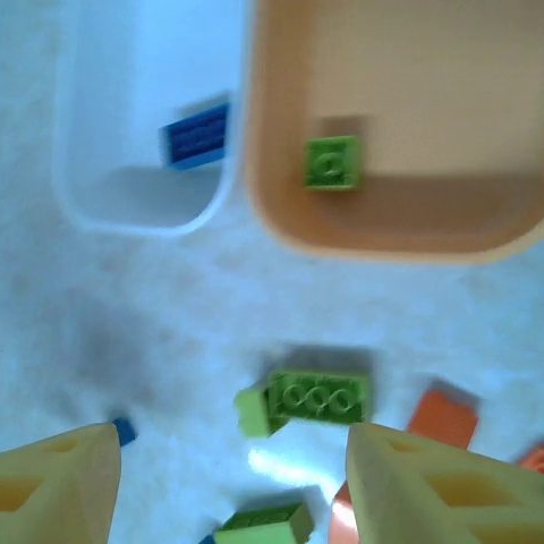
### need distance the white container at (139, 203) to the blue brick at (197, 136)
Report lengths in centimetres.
8.9 centimeters

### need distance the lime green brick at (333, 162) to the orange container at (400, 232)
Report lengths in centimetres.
6.0 centimeters

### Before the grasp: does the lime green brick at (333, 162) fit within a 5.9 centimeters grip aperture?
yes

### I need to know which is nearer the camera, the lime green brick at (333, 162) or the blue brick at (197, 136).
the lime green brick

